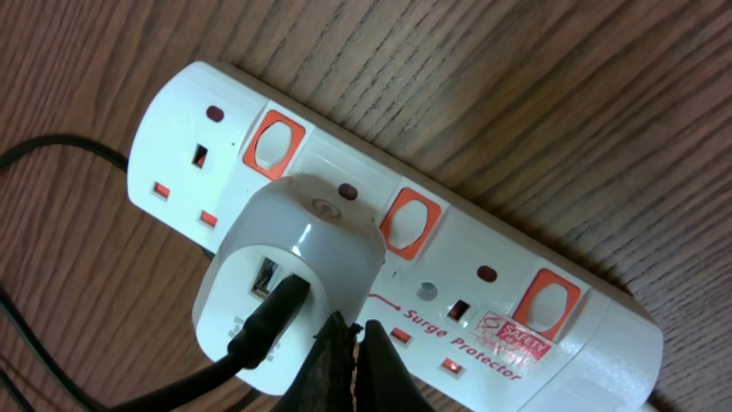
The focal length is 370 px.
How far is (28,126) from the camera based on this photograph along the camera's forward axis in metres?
0.186

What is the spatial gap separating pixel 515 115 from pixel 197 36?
0.130 m

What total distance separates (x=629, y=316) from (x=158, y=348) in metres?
0.228

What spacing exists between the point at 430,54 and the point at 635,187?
8.7cm

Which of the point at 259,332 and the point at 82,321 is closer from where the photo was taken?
the point at 259,332

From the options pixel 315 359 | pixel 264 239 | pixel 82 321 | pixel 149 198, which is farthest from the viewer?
pixel 82 321

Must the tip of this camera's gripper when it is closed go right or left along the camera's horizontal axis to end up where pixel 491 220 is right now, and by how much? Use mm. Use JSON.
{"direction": "right", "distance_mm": 47}

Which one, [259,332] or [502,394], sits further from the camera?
[502,394]

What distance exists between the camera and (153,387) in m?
0.221

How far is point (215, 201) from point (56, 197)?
0.391 ft

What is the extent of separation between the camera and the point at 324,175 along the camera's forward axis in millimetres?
130

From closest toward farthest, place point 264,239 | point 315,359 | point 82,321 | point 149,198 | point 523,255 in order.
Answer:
1. point 315,359
2. point 264,239
3. point 523,255
4. point 149,198
5. point 82,321

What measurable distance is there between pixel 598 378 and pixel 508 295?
0.140 feet

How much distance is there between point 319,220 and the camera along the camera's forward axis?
0.333 ft

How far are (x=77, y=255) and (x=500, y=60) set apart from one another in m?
0.233

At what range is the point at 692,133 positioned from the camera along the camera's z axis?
0.401ft

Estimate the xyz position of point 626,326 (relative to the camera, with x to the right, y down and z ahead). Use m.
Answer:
(0.089, 0.041, 0.124)

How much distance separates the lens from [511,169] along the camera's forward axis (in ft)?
0.454

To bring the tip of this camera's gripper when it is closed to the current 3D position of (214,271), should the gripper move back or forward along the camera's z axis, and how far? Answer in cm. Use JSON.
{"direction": "forward", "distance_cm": 1.8}

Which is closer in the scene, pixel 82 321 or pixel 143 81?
pixel 143 81

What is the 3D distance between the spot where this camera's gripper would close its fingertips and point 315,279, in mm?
20

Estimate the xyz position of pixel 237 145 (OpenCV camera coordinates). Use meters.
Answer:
(-0.045, -0.021, 0.132)

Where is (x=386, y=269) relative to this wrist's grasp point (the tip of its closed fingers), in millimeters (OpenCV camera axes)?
(9, -12, 38)

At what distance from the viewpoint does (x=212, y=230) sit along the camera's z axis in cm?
14.6

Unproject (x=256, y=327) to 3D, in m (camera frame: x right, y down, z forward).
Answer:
(-0.024, 0.028, 0.085)

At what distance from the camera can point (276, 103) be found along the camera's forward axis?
0.132m

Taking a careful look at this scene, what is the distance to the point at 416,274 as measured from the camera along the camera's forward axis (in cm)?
13.1
